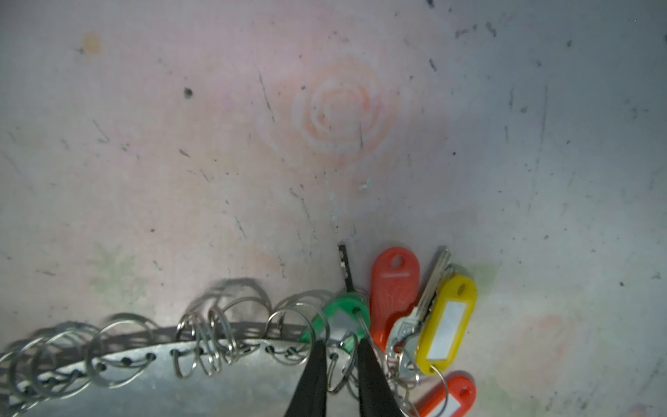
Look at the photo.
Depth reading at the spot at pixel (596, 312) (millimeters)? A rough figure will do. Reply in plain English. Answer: About 124 mm from the camera.
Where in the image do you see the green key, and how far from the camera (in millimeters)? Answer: (343, 313), 107 mm
